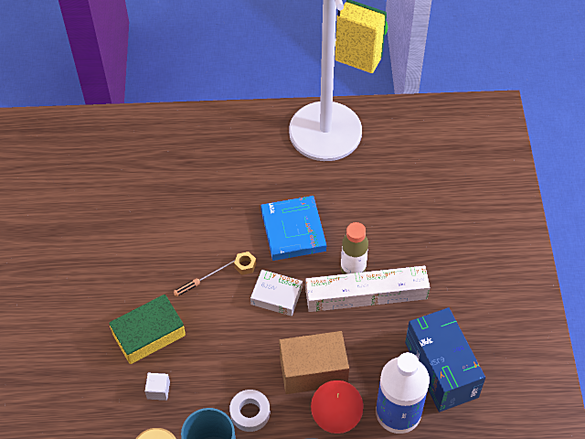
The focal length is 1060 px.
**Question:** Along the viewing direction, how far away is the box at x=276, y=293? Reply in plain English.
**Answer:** The depth of the box at x=276, y=293 is 5.7 ft.

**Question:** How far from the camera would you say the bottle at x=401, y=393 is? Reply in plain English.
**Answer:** In camera coordinates, the bottle at x=401, y=393 has a depth of 5.0 ft.

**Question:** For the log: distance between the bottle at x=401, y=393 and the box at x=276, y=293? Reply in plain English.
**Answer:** From the bottle at x=401, y=393 to the box at x=276, y=293 it is 1.0 ft.

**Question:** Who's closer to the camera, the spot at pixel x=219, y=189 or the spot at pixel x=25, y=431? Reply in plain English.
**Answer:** Looking at the spot at pixel x=219, y=189 and the spot at pixel x=25, y=431, the camera sits closer to the spot at pixel x=25, y=431.

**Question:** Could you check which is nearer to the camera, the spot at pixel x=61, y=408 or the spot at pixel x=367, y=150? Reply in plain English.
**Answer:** From the camera's viewpoint, the closer of the spot at pixel x=61, y=408 and the spot at pixel x=367, y=150 is the spot at pixel x=61, y=408.

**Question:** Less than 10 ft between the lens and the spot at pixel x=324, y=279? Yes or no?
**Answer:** yes

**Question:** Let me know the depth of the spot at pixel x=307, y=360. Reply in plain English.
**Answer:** The picture puts the spot at pixel x=307, y=360 at a depth of 5.3 ft.

